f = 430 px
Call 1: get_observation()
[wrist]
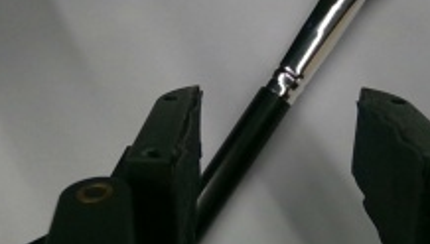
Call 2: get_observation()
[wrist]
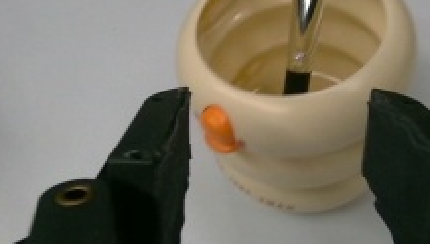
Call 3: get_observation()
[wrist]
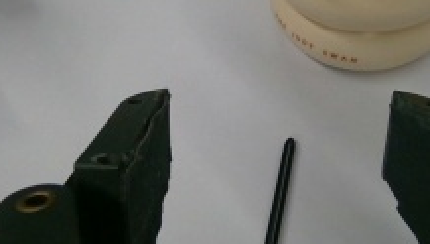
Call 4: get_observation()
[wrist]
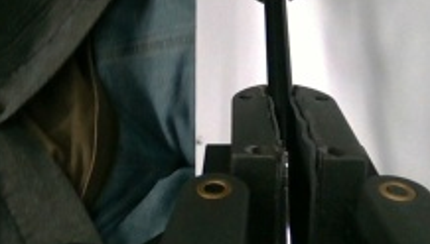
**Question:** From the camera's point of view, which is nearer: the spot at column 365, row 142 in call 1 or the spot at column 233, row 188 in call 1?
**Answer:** That would be the spot at column 365, row 142 in call 1.

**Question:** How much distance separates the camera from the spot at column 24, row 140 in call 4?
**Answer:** 26.6 cm, roughly.

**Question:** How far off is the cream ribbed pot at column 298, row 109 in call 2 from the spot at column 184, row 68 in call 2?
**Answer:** roughly 5.2 cm

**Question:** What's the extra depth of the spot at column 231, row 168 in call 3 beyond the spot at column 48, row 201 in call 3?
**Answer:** 14.5 cm more distance.

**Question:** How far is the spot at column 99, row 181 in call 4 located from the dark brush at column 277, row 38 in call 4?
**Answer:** It comes to 21.7 cm.

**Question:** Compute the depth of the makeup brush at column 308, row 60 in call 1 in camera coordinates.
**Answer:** 14.3 cm, roughly.

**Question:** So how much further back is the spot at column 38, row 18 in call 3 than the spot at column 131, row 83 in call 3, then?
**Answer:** It's 4.3 cm deeper.

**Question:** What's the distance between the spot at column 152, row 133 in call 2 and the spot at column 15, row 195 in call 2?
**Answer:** Estimated: 23.1 cm.

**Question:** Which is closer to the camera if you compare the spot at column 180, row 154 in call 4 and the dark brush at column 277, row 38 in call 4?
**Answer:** That's the dark brush at column 277, row 38 in call 4.

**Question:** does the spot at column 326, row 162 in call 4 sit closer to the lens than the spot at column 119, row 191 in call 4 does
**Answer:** Yes.

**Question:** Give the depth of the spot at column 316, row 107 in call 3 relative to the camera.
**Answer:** Its depth is about 21.7 cm.

